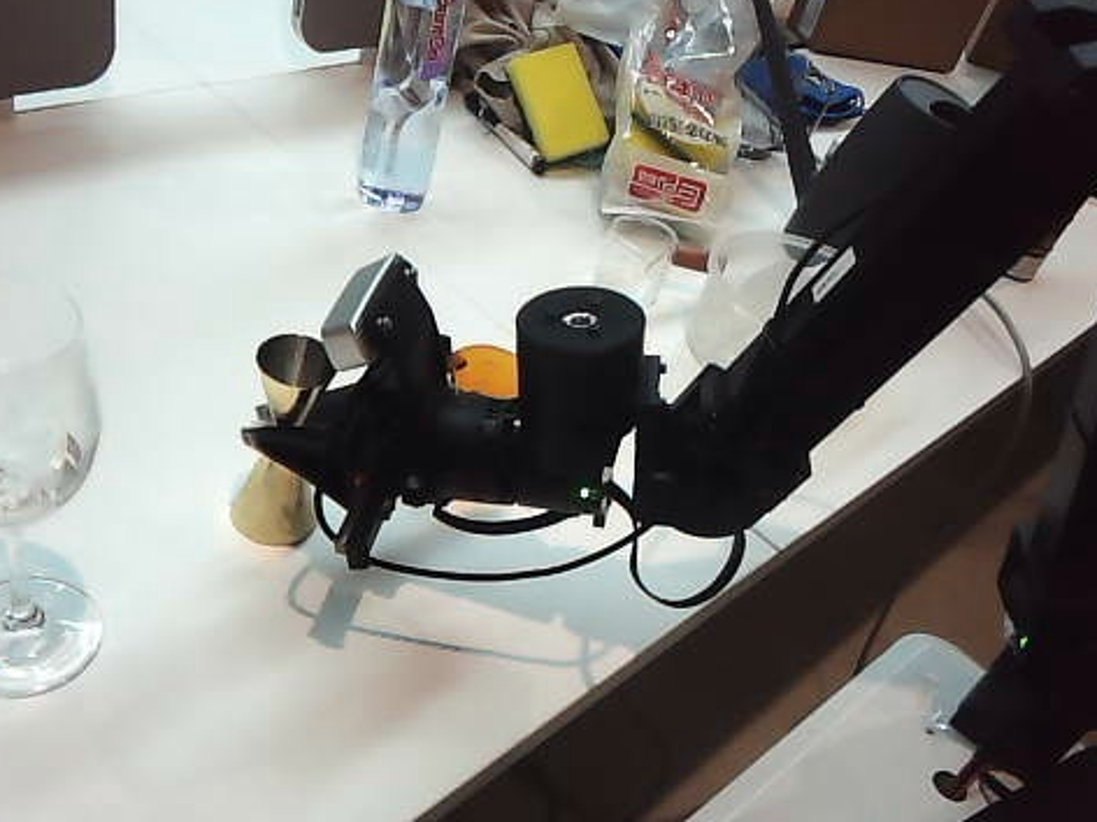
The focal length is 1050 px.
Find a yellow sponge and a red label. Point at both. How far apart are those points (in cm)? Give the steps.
Yellow sponge: pixel (551, 84), depth ≈ 103.3 cm
Red label: pixel (679, 191), depth ≈ 96.4 cm
Gap across the image ≈ 16.6 cm
Depth gap = 103.3 − 96.4 = 6.9 cm
Total distance = √(gap across the image² + depth gap²) = √(16.6² + 6.9²) = 18.0 cm
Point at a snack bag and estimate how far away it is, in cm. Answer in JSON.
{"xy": [679, 107], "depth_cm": 98.1}
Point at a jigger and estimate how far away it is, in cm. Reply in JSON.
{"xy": [273, 514], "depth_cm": 61.9}
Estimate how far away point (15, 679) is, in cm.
52.5
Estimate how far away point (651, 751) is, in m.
1.45
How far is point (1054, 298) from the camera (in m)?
1.09
